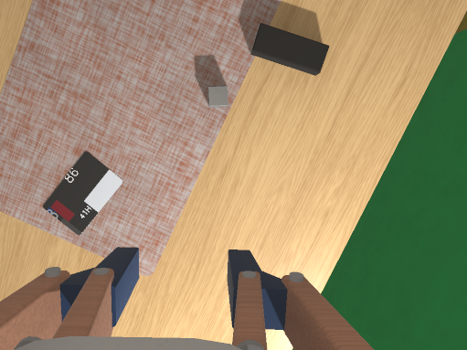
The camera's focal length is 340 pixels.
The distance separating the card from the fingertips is 29.0 centimeters.
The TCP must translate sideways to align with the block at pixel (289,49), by 9.0 centimeters to the right.
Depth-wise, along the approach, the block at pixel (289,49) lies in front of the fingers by 22.7 centimeters.
